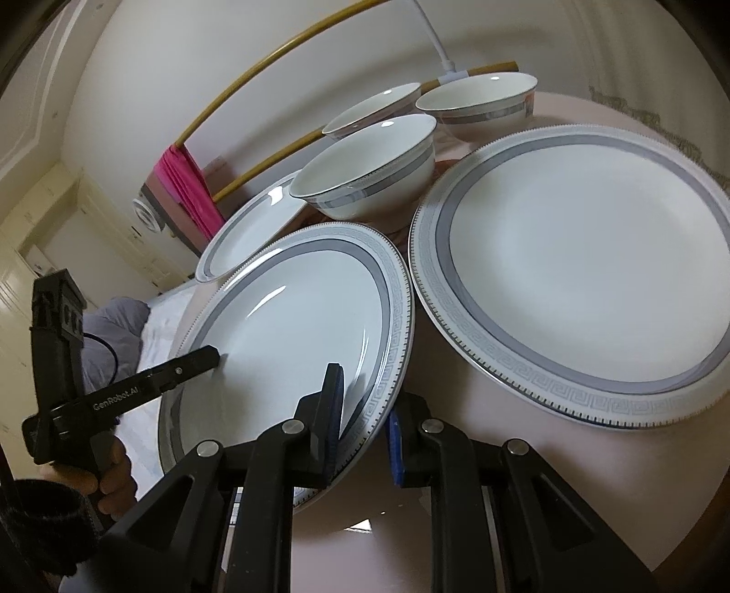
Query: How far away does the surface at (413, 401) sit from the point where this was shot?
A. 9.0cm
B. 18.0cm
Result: A
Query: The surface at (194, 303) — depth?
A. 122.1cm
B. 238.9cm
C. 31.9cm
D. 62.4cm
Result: C
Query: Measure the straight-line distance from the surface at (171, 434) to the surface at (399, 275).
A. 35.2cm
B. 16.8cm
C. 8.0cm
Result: B
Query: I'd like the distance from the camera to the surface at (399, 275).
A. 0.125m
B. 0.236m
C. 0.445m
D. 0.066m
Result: A
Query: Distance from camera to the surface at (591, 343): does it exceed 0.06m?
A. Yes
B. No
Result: A
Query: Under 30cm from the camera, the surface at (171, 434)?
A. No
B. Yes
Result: B
